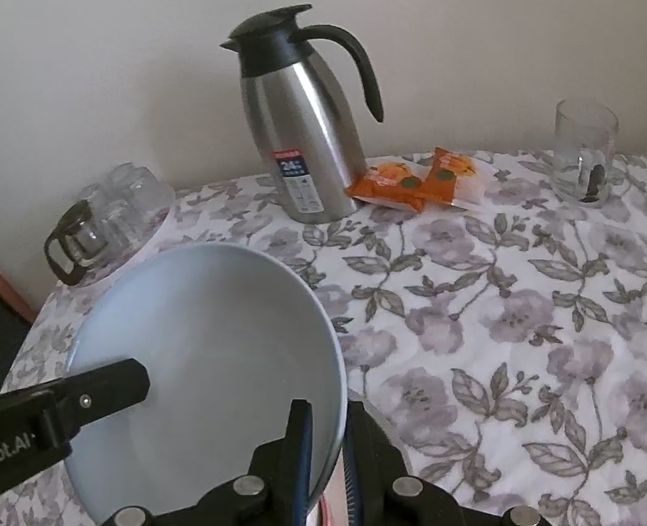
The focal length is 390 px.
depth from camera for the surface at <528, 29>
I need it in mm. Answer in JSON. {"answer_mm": 413}
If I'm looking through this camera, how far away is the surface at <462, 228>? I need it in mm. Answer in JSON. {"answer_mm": 435}
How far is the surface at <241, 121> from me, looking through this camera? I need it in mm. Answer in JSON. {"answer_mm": 621}
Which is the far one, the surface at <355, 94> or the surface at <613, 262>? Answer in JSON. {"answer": "surface at <355, 94>"}
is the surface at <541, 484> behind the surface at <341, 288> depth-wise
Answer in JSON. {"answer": false}
